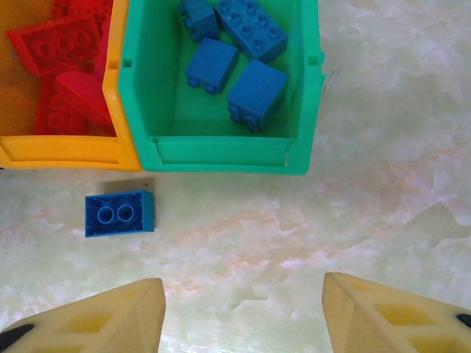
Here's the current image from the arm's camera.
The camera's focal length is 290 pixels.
[request] Picture this frame reflected across its vertical center line. On which side of the blue lego at column 255, row 97, left or right, does the blue brick at column 123, row 212 land?
[reply] right
[request] Is the gripper's left side, from the camera's view, the side facing the blue brick at column 123, row 212?
[reply] yes
[request] In which direction, leftward or rightward from the camera, would a sideways sweep of the blue lego at column 255, row 97 bring it into contact with the red lego at column 53, row 47?
[reply] leftward
[request] Would a gripper nudging the orange bin at column 23, row 150 straight to the image's closest side edge push it right or left?
[reply] left
